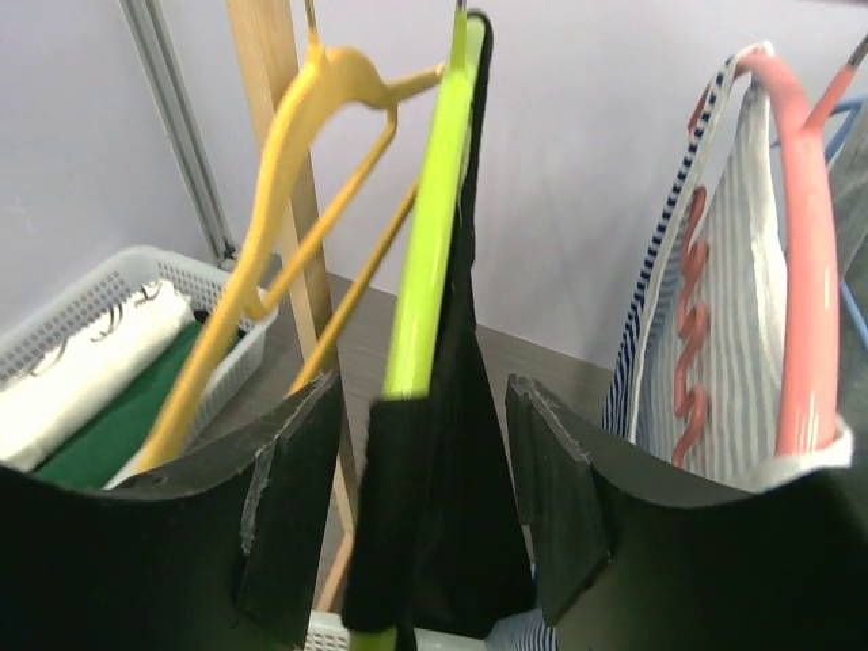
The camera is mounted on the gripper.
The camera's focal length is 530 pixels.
### Along the gripper's pointing direction, how far is the fingertip plane from the wooden rack post at pixel [263, 33]? A rough figure will do.
5 inches.

### Does the hand's line of travel pass the wooden rack post at pixel [263, 33] at a distance of 2 inches or less?
No.

### Robot, is the white basket at pixel [327, 629] under 33 inches from your finger tips?
Yes.

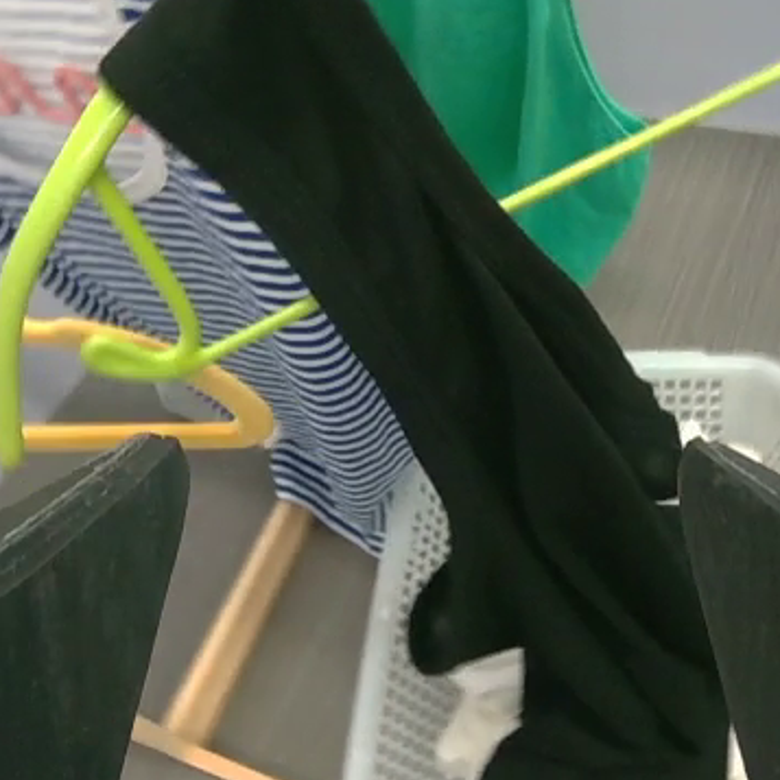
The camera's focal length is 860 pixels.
### Along the gripper's pointing direction, how far is the fingertip plane from the striped cloth at pixel [46, 5]? A rough figure will do.
9 inches.

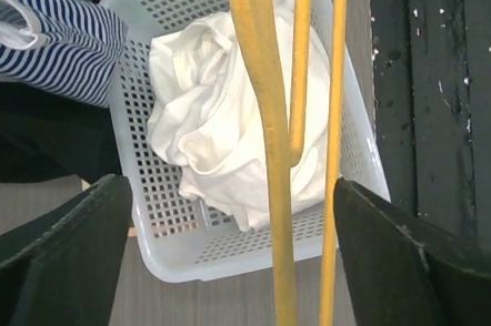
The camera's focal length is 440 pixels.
### Along the gripper's pointing direction, how far is the fingertip plane from the white basket at pixel [189, 242]? A rough figure will do.
6 inches.

